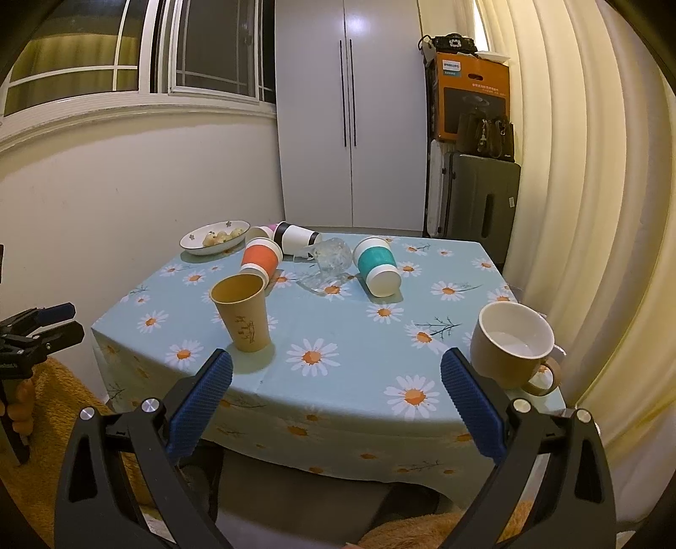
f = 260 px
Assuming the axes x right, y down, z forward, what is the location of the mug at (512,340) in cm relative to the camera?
(23.2, 7.7, 27.4)

